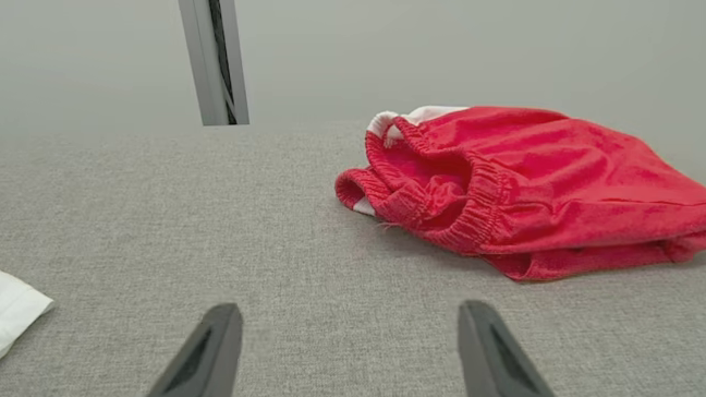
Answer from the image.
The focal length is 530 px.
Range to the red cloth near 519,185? ~25.2 cm.
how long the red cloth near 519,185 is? ~18.3 cm.
